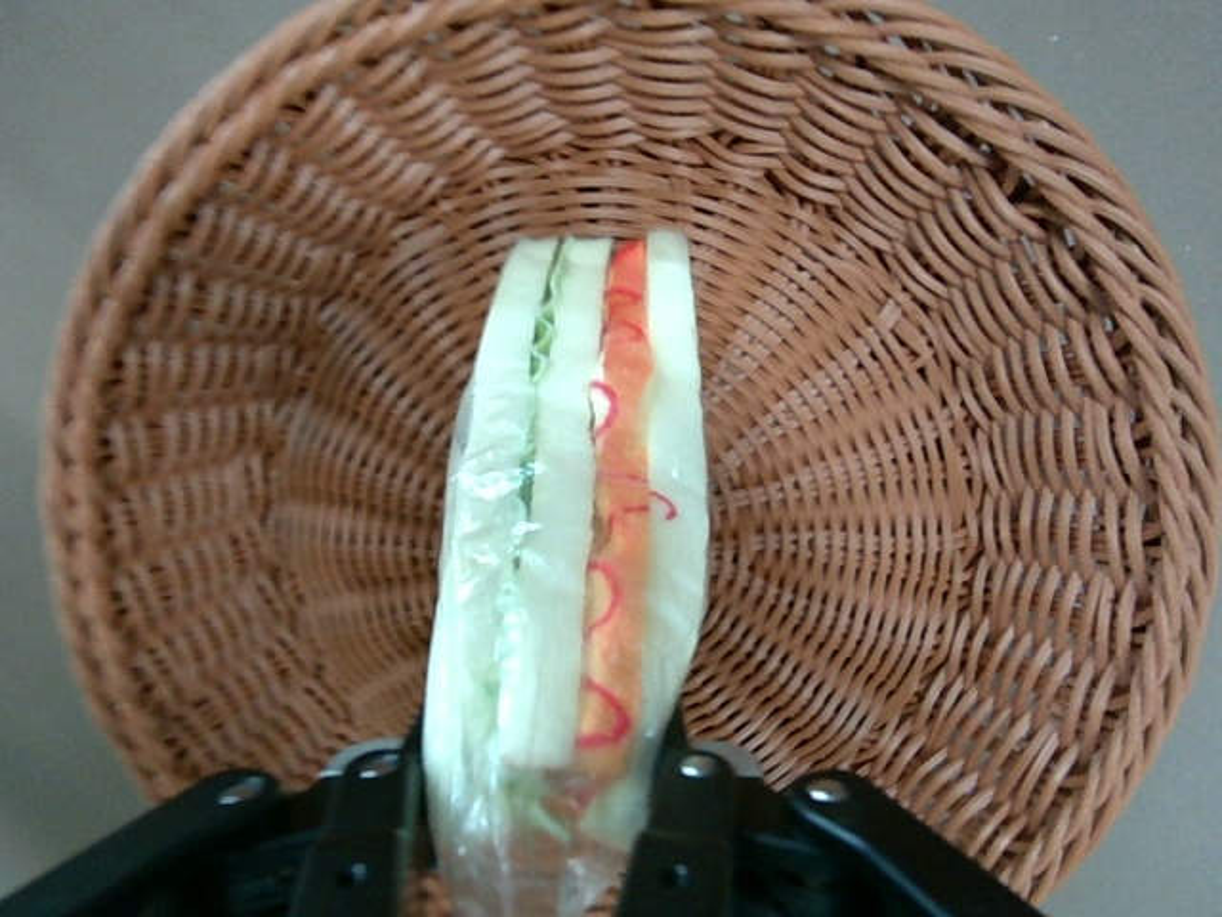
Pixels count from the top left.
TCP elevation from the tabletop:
8.2 cm
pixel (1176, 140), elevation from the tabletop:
0.0 cm
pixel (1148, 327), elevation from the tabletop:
5.3 cm
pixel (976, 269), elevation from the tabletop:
2.8 cm
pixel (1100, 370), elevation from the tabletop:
4.3 cm
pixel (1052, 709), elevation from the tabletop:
3.7 cm
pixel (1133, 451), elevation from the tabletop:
4.7 cm
